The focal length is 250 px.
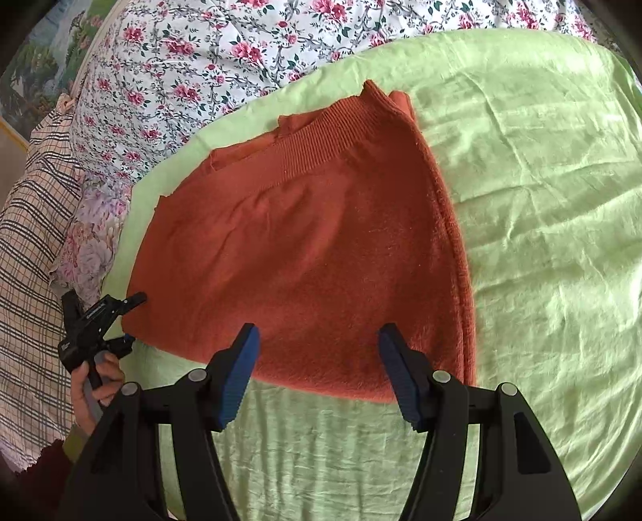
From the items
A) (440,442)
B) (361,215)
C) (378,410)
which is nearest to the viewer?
(440,442)

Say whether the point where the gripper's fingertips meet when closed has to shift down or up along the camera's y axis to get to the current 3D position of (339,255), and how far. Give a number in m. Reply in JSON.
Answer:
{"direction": "up", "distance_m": 0.043}

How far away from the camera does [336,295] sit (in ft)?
0.580

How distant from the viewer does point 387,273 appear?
0.522ft

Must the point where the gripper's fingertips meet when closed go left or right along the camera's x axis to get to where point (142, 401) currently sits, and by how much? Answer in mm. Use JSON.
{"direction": "left", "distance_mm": 61}

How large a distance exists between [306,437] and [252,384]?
0.224 ft

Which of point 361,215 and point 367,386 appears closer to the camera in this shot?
point 367,386

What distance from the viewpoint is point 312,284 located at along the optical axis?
19.2cm

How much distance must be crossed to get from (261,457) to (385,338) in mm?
157

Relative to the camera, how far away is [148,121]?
361 millimetres

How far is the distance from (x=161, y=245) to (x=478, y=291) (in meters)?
0.423

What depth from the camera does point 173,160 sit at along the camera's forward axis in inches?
17.88

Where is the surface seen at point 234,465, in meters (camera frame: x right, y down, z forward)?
(-0.077, 0.186, 0.160)

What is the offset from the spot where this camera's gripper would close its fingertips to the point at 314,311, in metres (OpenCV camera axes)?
(-0.004, -0.001, 0.052)

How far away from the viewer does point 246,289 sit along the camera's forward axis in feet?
0.744

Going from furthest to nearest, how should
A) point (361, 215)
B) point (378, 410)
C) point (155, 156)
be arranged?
point (155, 156), point (361, 215), point (378, 410)

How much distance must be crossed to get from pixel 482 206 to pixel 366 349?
0.130 meters

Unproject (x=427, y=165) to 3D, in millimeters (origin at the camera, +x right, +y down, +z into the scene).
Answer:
(76, -68, 149)

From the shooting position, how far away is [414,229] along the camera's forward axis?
0.154m

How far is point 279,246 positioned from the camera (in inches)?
9.08

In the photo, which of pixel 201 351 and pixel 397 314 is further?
pixel 201 351

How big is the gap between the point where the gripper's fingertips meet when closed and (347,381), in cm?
4.6

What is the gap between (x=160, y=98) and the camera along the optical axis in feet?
1.056

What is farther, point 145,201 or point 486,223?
point 145,201

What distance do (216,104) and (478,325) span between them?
499 mm

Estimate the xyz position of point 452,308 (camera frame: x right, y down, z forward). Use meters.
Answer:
(0.072, 0.024, 0.116)

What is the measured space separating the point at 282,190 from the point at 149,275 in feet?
0.857
